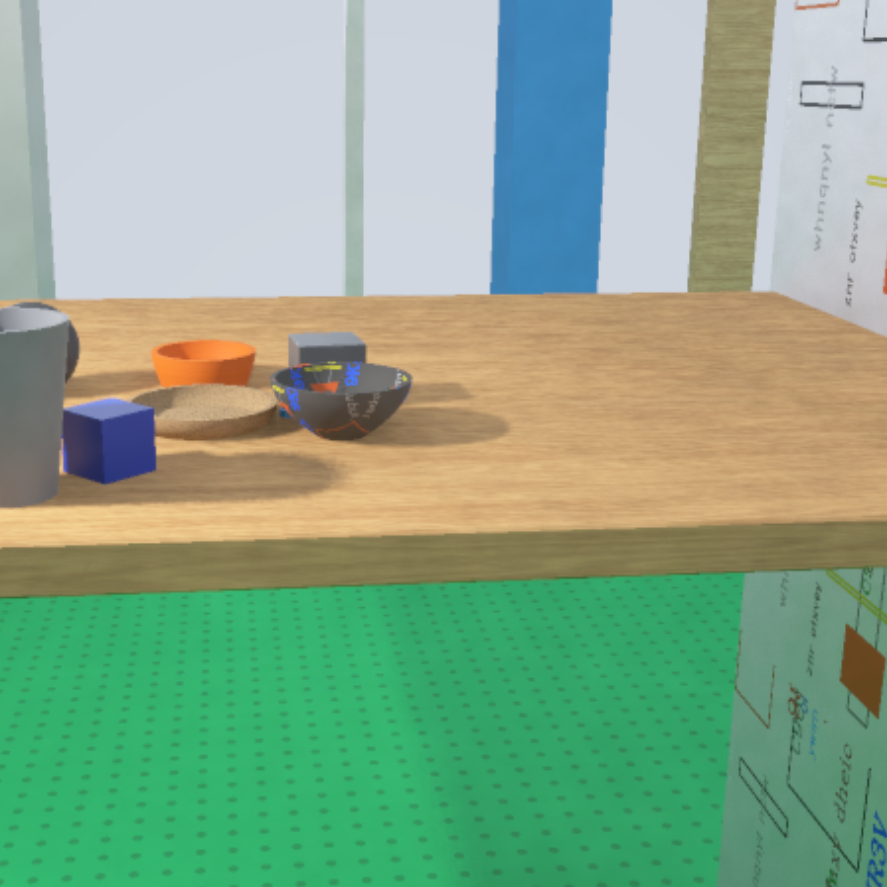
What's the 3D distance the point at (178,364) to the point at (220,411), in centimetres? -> 7.2
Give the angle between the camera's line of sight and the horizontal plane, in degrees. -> 16
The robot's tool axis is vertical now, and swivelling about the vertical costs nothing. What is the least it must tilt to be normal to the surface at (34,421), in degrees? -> 83
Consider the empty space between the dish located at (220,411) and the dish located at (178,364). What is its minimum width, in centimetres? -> 3.1
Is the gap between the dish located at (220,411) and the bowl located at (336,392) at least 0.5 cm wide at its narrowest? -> yep
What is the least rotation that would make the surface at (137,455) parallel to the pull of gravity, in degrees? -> 0
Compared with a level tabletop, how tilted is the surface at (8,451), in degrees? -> 83
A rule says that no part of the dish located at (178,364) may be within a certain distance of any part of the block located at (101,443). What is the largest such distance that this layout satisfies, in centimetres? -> 16.2
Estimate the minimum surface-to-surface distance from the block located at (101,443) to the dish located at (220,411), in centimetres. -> 4.2
